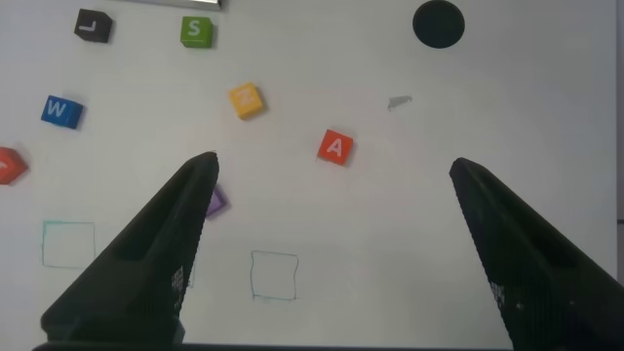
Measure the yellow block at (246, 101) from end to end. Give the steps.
Real size ≈ 3.3 cm
Opposite edges: (239, 87), (253, 114)
Size in the image = √((253 - 239)² + (114 - 87)²) = 30 px
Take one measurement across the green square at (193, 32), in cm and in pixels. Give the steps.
Real size ≈ 3.3 cm
Opposite edges: (181, 32), (212, 32)
Size in the image = 212 - 181 = 31 px
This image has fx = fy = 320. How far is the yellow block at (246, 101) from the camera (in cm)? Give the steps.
Distance = focal length · real size / size in the image = 320 · 3.3 / 30 = 35.2 cm
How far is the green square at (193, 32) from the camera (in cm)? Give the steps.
Distance = focal length · real size / size in the image = 320 · 3.3 / 31 = 34.1 cm
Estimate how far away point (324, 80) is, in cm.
35.8
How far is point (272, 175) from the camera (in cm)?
34.8
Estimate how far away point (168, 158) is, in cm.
35.1
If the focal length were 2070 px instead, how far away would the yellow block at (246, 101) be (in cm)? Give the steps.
Distance = focal length · real size / size in the image = 2070 · 3.3 / 30 = 227.7 cm
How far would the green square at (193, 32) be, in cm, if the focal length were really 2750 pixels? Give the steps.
Distance = focal length · real size / size in the image = 2750 · 3.3 / 31 = 292.7 cm
